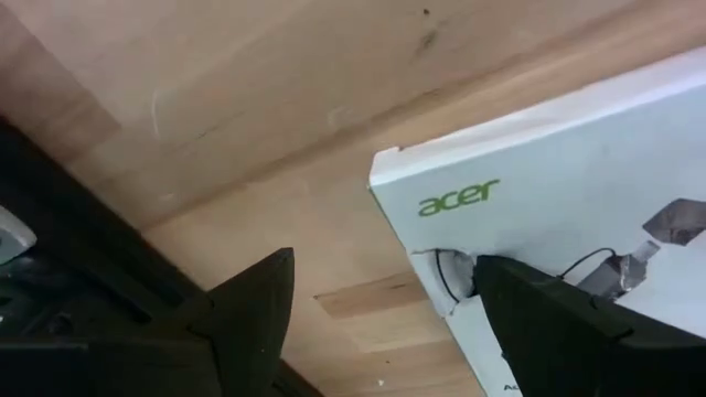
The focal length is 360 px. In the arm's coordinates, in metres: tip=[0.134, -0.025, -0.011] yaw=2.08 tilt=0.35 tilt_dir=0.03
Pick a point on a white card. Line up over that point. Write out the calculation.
White card: at (574, 210)
Where the gripper would land: (391, 250)
Gap right in the picture ≈ 0.040 m
Gap up in the picture ≈ 0.034 m
Picture right, in the arm's axes = (cos(yaw), sin(yaw)) = (cos(2.08), sin(2.08)) = (-0.487, 0.873)
Picture up, in the arm's axes = (-sin(yaw), cos(yaw)) = (-0.873, -0.487)
Move = gap right × picture right + gap up × picture up = 0.040 × (-0.487, 0.873) + 0.034 × (-0.873, -0.487) = (-0.049, 0.018) m
Target = tip + move = (0.134, -0.025) + (-0.049, 0.018) = (0.085, -0.007) m
Distance to move = √((-0.049)² + 0.018²) = 0.052 m
Lined up to begin with (within 0.02 m)? 0.052 ≥ 0.02, so no
